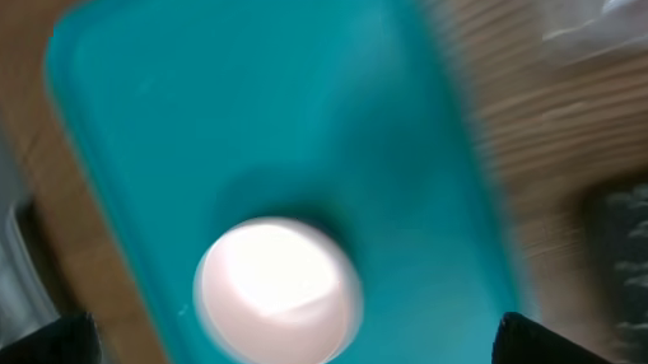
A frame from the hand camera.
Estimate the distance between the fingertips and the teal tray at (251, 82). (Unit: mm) 260
